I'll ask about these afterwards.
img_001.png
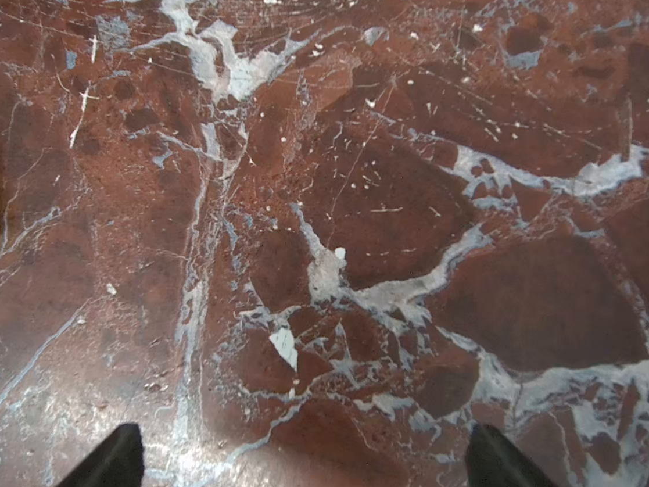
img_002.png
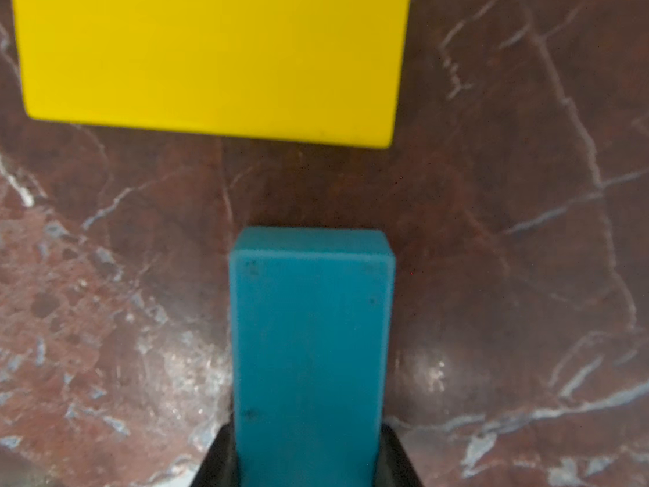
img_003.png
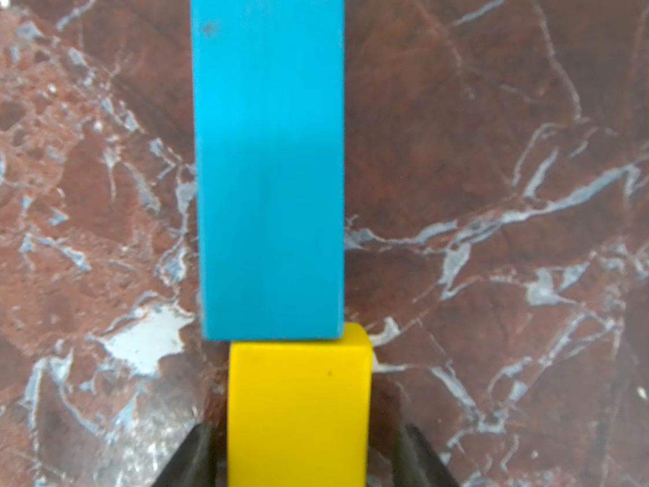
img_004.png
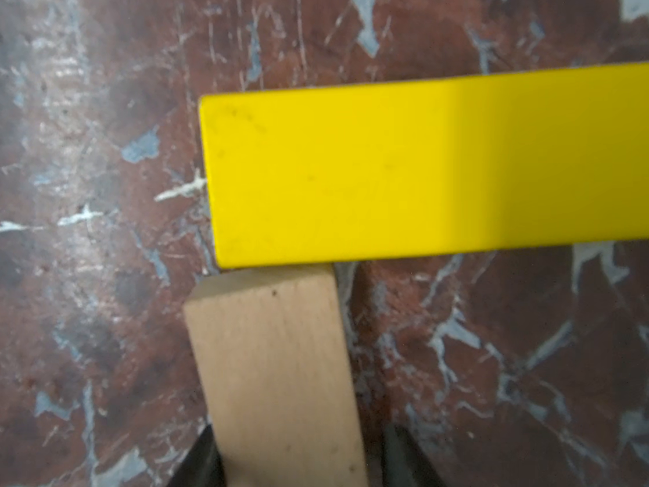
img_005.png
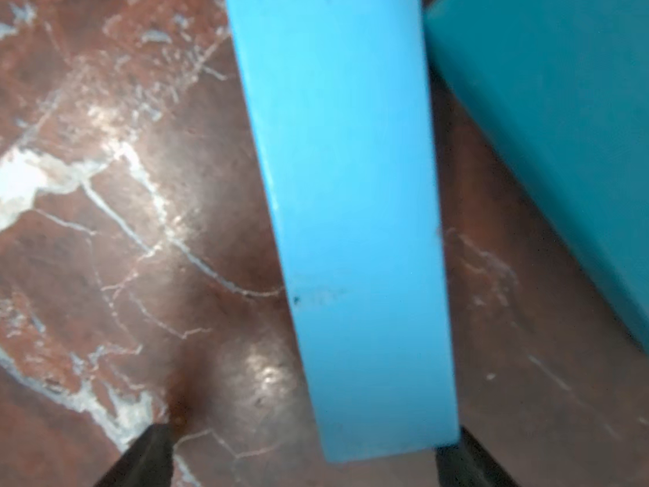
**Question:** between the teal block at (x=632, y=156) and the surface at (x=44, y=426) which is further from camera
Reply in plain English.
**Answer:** The surface at (x=44, y=426) is further.

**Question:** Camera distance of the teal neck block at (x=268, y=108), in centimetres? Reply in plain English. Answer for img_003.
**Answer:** Estimated at 7.4 cm.

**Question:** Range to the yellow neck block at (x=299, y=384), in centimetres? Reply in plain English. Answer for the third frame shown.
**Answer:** It's roughly 8.5 cm from the lens.

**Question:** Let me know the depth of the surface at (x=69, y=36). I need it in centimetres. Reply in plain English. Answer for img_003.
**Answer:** Close to 8.3 cm.

